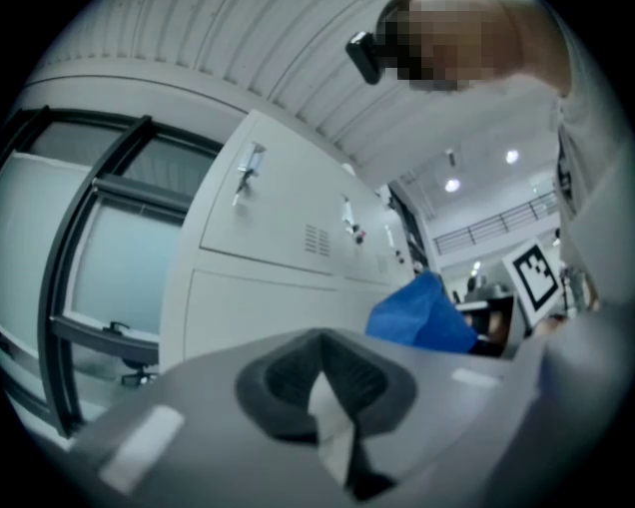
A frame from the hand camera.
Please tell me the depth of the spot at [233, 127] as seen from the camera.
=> I'd say 35.0 in.
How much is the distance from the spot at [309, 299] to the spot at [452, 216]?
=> roughly 306.6 in
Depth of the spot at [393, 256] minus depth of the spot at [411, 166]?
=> Around -26.3 in, I think.
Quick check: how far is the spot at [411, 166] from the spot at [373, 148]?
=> About 18.2 in.
